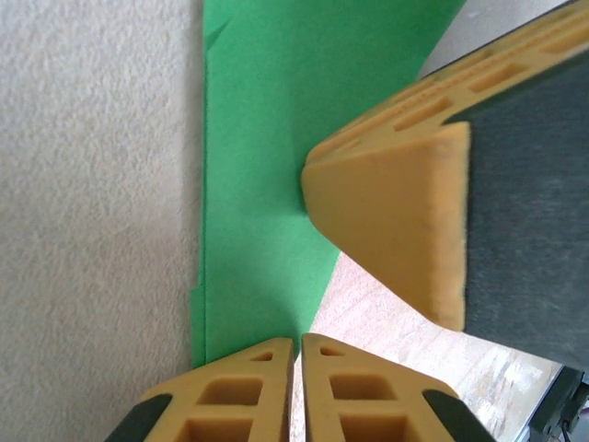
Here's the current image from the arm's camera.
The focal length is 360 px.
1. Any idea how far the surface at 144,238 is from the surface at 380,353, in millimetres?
~92mm
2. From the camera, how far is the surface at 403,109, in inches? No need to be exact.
~3in
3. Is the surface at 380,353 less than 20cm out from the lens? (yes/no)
yes
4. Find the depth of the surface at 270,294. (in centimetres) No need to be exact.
~8cm
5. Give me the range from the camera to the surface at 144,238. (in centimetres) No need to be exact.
~7cm
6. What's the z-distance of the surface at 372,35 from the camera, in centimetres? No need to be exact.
~8cm
